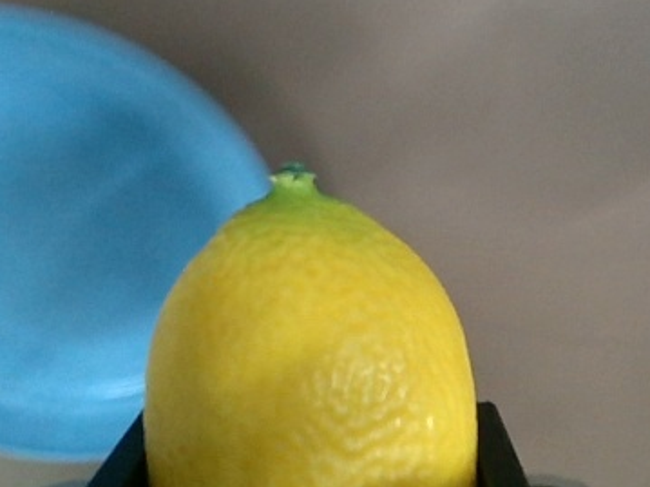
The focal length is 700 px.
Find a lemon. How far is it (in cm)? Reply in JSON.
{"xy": [312, 391], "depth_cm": 10.9}
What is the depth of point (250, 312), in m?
0.115
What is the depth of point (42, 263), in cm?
27.7
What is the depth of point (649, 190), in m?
0.268
